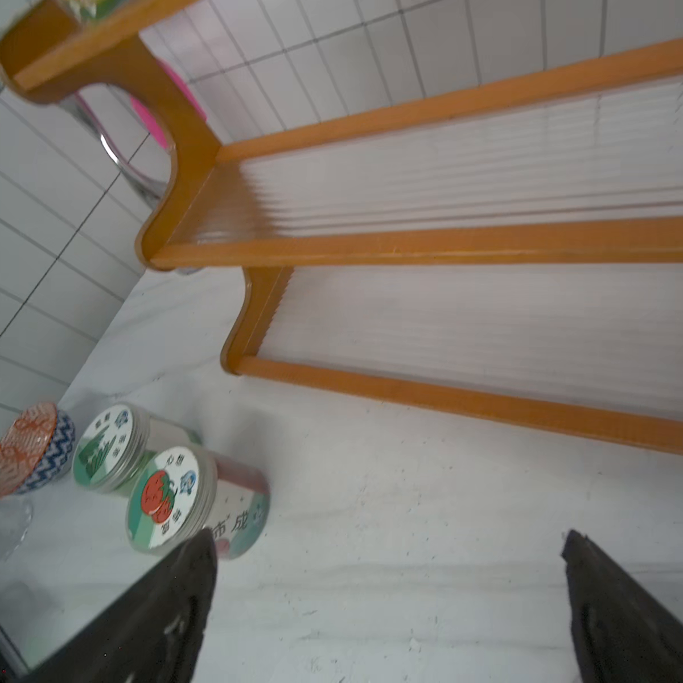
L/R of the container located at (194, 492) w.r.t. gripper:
left
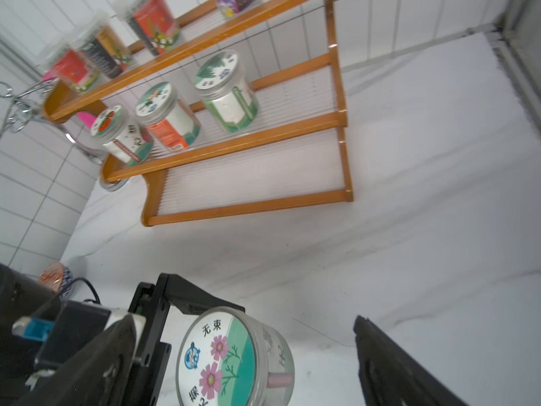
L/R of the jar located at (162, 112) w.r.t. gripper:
left
